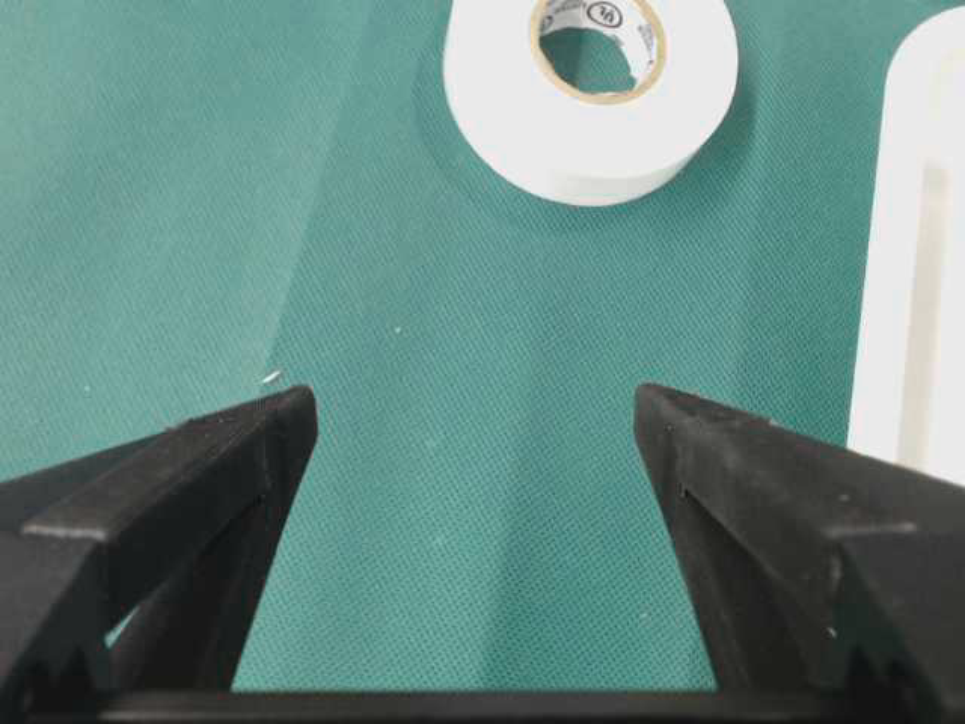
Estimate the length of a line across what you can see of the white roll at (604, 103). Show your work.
Actual size ≈ 7.2 cm
Opposite edges: (450, 103), (730, 103)
Size in the image = 730 - 450 = 280 px
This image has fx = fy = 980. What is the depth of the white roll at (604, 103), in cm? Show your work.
Depth = focal length × actual size / size in the image = 980 × 7.2 / 280 = 25.2 cm
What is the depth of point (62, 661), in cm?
8.1
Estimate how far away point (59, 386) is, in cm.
23.0
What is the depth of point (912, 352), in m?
0.263
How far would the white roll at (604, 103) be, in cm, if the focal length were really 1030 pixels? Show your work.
Depth = focal length × actual size / size in the image = 1030 × 7.2 / 280 = 26.5 cm
